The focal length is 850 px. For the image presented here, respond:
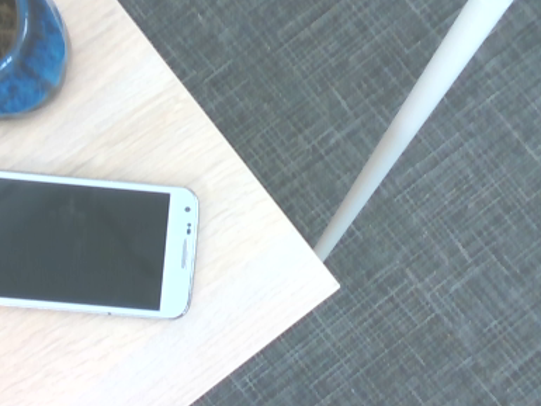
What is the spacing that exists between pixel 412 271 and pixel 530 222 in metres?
0.17

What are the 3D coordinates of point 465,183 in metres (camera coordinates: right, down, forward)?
(0.267, -0.027, 1.186)

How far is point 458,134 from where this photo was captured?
1190 millimetres

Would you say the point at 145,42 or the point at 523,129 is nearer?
the point at 145,42

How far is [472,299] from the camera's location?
3.857ft

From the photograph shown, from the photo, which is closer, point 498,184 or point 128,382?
point 128,382

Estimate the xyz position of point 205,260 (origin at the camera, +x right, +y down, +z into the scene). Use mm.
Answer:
(-33, 29, 430)

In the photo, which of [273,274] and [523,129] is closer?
[273,274]

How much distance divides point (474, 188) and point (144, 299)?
84.4 centimetres

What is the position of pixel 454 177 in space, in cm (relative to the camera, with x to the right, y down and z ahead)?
(25.2, -3.4, 118.6)

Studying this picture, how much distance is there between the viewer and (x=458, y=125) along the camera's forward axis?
119.0cm

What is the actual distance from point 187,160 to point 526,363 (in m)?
0.87

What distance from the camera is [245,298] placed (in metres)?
0.43

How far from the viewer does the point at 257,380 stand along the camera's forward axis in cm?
115.5

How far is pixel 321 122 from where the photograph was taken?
46.76 inches

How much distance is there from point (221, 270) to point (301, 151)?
0.77 metres

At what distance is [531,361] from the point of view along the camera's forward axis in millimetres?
1173

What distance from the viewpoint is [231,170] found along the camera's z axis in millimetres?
433

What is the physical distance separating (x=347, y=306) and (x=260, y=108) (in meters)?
0.30

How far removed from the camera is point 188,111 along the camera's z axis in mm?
434

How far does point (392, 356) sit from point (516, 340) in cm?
16.8
